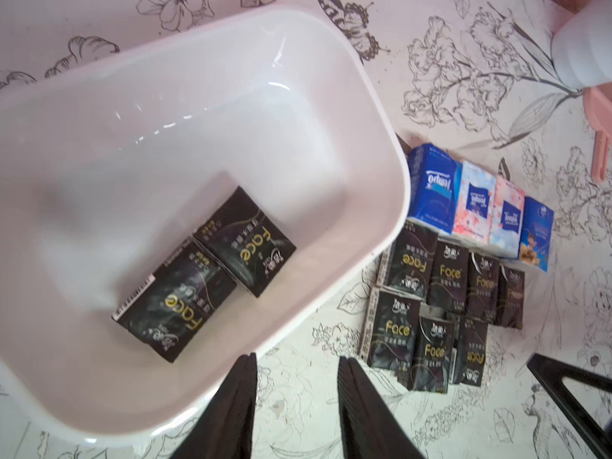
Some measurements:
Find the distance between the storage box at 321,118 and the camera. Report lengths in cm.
22.8 centimeters
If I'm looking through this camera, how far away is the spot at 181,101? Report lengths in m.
0.178 meters
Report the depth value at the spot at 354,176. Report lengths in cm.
23.1 centimeters
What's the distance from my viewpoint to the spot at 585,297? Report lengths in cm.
38.5 centimeters
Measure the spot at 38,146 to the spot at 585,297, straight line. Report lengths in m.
0.619 meters
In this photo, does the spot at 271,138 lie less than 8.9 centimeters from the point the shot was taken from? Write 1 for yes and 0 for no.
0
